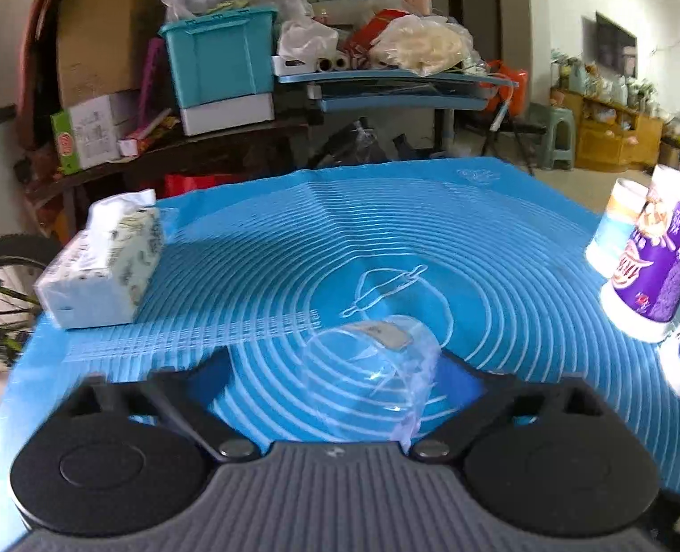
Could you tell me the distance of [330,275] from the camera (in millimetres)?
268

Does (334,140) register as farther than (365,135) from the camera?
Yes

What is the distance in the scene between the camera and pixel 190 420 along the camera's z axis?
0.227ft

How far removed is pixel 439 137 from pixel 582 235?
1.180 metres

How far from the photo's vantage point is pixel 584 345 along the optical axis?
0.600 feet

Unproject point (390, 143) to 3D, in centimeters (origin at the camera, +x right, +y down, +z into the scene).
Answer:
(15.3, -40.1, 95.1)

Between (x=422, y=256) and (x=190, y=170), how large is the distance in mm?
906

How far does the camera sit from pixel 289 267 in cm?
28.1

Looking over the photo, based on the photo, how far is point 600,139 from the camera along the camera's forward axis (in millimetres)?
1863

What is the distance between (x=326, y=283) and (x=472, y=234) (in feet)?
0.523

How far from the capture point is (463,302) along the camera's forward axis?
9.13 inches

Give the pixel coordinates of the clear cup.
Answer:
(371, 373)

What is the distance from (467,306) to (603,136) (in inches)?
110.38

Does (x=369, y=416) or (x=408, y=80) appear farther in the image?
(x=408, y=80)

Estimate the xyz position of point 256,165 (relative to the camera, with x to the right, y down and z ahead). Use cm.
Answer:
(-27.2, -36.1, 102.2)

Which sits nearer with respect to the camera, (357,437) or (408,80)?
(357,437)

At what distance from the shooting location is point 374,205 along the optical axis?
379 mm

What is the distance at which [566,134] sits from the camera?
187.3cm
